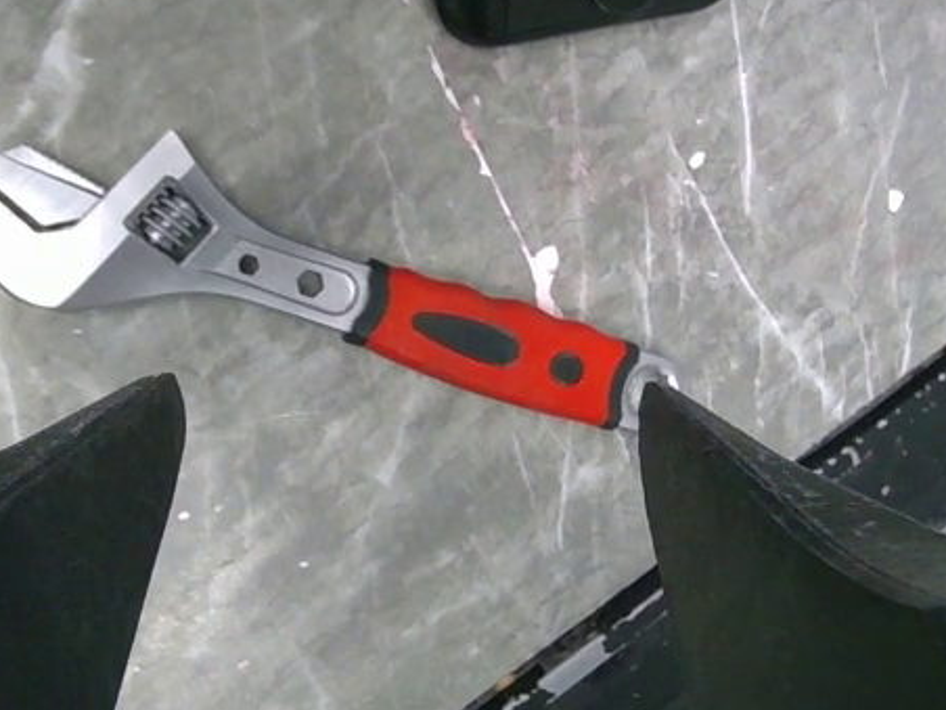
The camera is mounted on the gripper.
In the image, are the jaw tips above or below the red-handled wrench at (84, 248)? Below.
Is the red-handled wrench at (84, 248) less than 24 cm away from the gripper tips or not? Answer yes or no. Yes.
